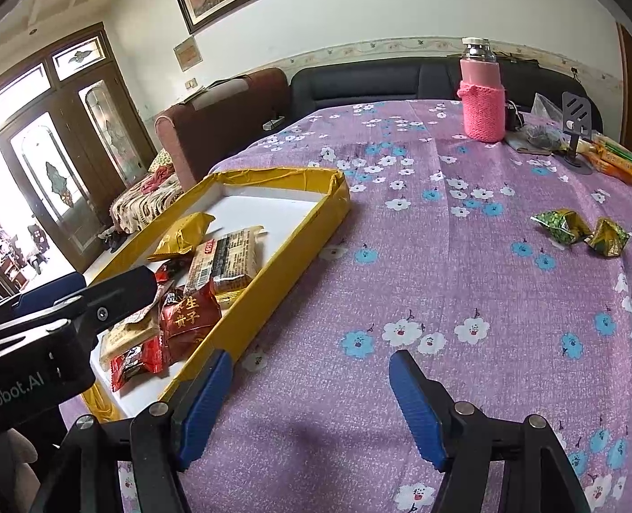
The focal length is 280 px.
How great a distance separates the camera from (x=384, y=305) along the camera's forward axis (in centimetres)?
20.1

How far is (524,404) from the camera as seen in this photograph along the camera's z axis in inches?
4.54

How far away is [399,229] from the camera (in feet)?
0.864

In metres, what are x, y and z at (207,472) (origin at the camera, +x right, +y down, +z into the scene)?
(-0.068, 0.134, 0.124)

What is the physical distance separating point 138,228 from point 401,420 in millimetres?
2569

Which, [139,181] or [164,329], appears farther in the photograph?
[139,181]

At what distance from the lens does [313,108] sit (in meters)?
1.534

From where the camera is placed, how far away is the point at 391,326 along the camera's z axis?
18.6 cm

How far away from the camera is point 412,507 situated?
3.65 inches

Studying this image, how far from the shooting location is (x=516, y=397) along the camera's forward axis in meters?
0.121

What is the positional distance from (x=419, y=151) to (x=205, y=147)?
1291 millimetres

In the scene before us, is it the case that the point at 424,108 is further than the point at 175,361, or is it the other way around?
the point at 424,108

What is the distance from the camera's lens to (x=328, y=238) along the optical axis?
0.880 ft

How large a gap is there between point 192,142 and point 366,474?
4.943 ft

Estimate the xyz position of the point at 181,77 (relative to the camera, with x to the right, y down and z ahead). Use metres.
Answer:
(-1.288, -1.799, 2.073)

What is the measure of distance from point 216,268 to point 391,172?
0.253 meters

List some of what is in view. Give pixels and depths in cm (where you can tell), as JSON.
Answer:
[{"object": "tray", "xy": [302, 223], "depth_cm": 22.6}, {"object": "phone stand", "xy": [576, 124]}]

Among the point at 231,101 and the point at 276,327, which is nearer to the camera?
the point at 276,327
